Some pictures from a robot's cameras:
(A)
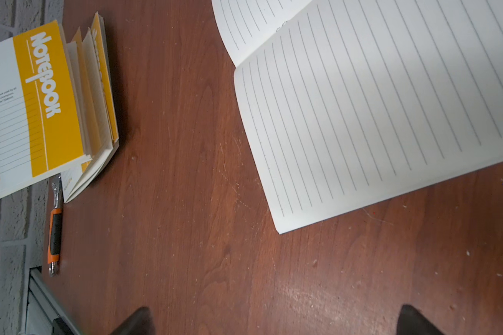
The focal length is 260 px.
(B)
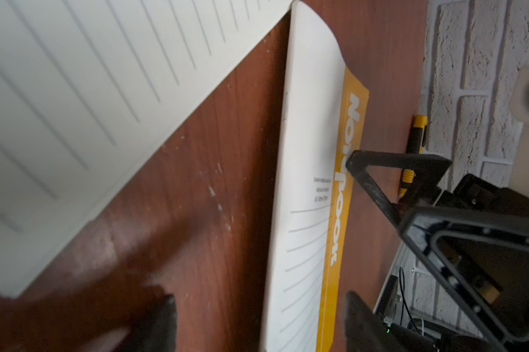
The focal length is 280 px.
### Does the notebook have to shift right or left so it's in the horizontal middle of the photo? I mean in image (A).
right

